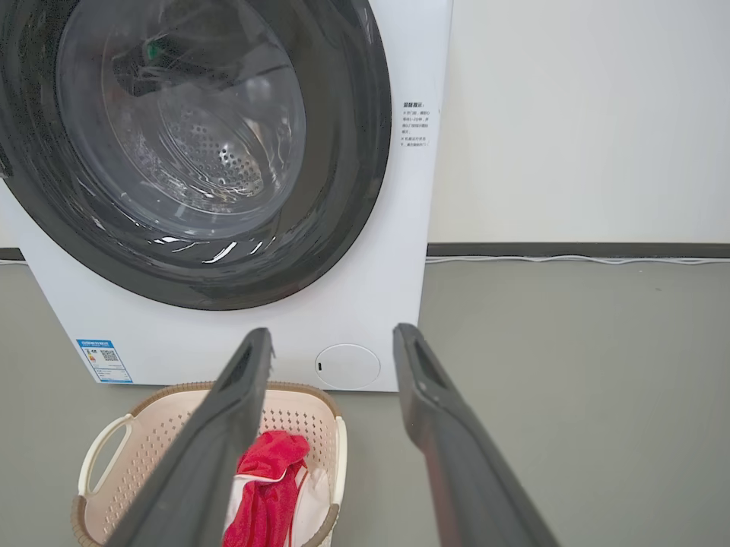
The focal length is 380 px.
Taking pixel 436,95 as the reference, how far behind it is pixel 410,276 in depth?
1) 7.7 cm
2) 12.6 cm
2

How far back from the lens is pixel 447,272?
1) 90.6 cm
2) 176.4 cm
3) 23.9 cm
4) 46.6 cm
1

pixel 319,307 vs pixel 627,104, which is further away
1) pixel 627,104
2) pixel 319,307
1

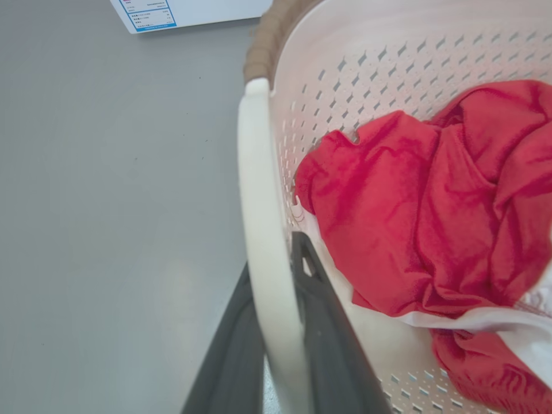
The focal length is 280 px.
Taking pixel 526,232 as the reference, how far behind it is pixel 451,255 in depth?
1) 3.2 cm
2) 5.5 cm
1

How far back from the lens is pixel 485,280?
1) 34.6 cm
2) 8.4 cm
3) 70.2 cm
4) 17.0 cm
4

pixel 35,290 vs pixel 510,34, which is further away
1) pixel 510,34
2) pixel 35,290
2

